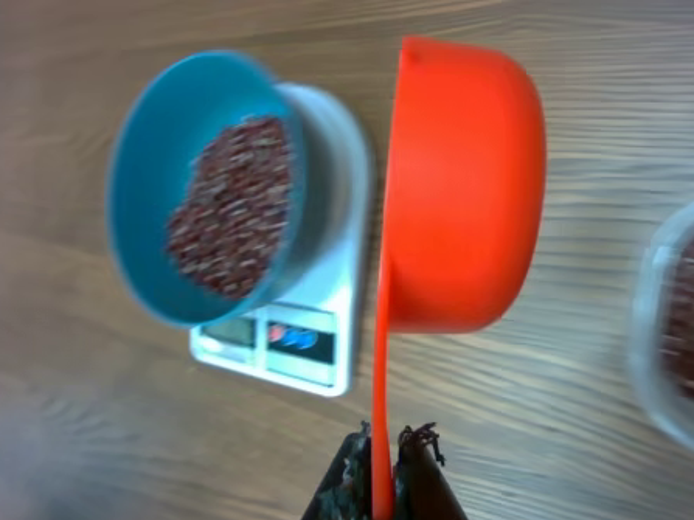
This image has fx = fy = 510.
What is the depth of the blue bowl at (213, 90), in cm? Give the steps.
Actual span ≈ 16.5 cm
Edges: (206, 53), (206, 322)
Apparent span = 322 − 53 = 269 px
Distance from the camera = focal length × actual span / apparent span = 510 × 16.5 / 269 = 31.3 cm
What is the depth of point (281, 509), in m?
0.40
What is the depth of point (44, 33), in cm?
57.4
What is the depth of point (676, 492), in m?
0.27
